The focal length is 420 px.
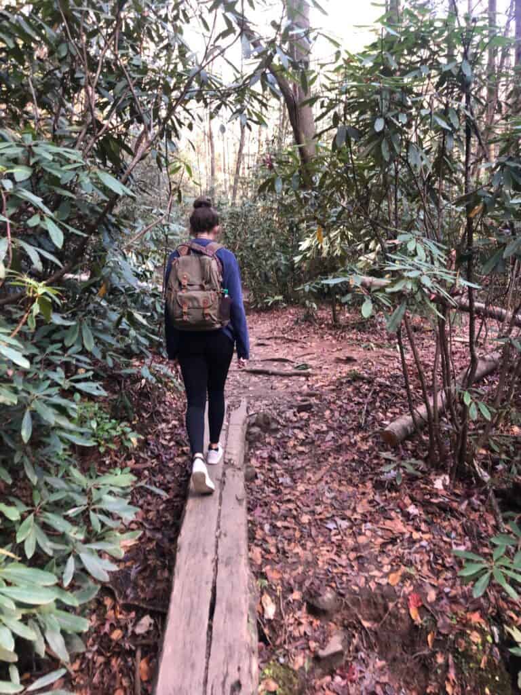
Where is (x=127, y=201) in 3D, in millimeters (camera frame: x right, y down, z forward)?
(-2052, -2262, 6477)

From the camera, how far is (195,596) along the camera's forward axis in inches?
76.4

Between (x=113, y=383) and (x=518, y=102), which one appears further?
(x=113, y=383)

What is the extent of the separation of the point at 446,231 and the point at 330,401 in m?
1.94

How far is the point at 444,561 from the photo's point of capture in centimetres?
252

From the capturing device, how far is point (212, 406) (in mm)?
2973

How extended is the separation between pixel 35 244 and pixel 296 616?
251cm

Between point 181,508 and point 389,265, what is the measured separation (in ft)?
6.92

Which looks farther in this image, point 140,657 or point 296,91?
point 296,91

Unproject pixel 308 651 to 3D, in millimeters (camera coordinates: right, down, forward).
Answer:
(243, 1540, 2123)

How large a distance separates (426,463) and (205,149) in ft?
109

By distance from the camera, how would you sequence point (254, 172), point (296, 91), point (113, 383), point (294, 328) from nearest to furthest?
point (113, 383) < point (296, 91) < point (294, 328) < point (254, 172)

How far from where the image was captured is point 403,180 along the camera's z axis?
10.1ft

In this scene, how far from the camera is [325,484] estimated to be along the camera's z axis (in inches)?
127

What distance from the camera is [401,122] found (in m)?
2.37

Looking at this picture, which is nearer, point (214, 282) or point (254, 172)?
point (214, 282)

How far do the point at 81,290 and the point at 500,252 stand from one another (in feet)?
8.44

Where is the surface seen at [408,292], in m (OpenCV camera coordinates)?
(0.72, -0.27, 2.05)

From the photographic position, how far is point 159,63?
2.92m

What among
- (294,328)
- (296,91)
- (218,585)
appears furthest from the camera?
(294,328)

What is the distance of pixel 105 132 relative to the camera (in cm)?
243

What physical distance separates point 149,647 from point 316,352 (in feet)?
16.3

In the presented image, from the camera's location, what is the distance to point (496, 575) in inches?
72.6
